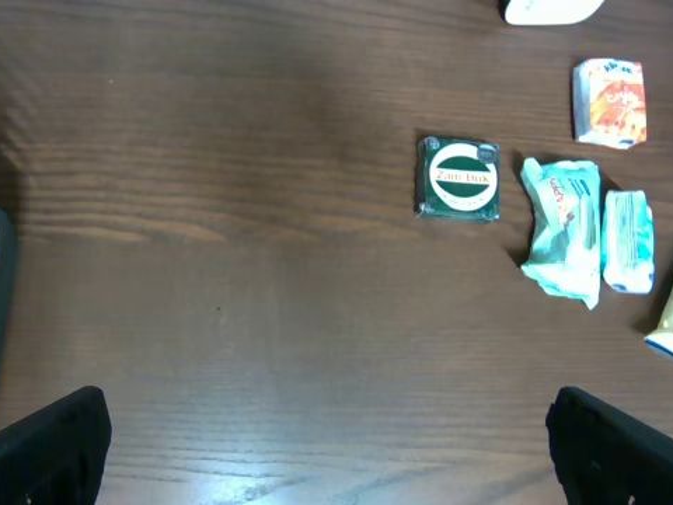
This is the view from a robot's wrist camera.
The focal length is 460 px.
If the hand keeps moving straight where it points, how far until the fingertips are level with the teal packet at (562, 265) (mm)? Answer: 245 millimetres.
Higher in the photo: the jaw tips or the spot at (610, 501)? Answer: The jaw tips.
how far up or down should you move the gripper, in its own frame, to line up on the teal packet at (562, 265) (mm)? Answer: 93 millimetres down.
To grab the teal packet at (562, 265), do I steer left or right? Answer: Right.
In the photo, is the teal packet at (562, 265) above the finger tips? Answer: Yes.
